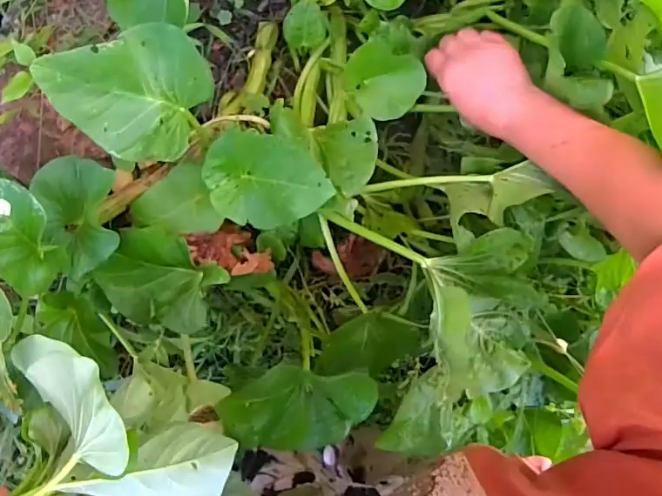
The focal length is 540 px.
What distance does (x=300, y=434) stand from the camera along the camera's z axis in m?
0.44

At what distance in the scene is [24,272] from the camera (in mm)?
390

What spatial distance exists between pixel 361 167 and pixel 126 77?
0.20 metres

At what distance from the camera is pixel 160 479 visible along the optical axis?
0.932 feet

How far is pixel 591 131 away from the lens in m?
0.36

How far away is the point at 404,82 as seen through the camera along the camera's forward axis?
1.500ft

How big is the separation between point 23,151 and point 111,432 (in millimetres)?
388

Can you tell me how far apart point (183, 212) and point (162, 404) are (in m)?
0.18

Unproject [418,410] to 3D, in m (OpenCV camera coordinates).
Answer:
(0.085, 0.163, 0.514)

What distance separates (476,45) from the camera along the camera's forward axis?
0.46 meters

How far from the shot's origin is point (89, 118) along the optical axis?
367mm

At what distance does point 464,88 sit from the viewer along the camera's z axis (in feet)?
1.49

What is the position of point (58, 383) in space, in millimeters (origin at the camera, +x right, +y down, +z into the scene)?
(-166, 82, 287)

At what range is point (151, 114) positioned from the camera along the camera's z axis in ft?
1.32

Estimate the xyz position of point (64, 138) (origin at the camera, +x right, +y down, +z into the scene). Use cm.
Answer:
(-29.5, -11.8, 53.0)
